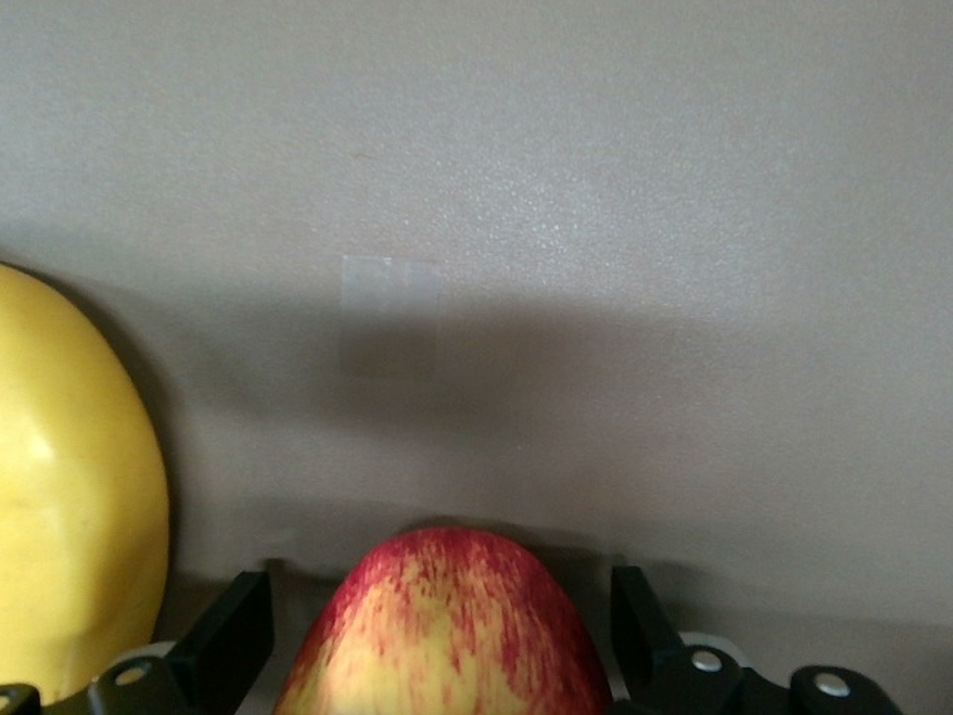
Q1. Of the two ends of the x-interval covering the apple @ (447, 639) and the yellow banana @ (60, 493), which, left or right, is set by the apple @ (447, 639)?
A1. right

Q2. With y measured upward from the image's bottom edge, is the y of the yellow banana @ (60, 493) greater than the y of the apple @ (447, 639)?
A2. yes

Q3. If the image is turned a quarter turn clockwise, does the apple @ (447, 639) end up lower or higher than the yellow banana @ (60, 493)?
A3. lower

